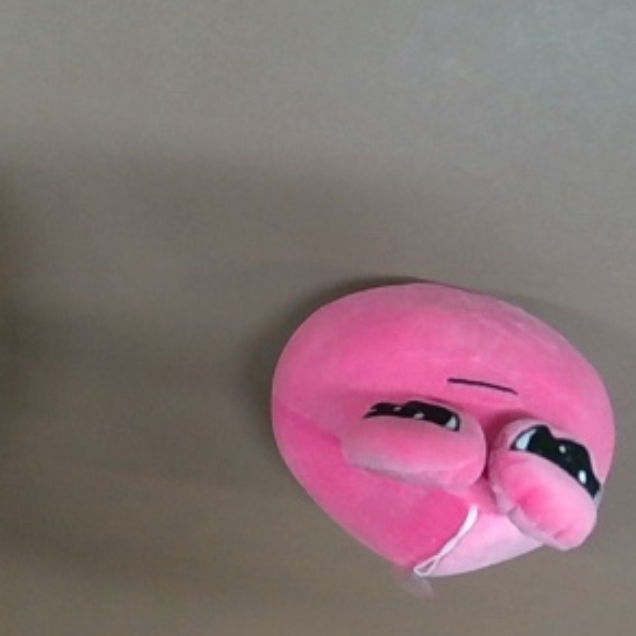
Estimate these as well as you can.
1. The small bright-pink plush toy @ (443, 423) width in meters? A rough figure will do. Number only.
0.18
2. What's the range from the camera to the small bright-pink plush toy @ (443, 423) in meters? A rough figure will do. Number only.
0.36
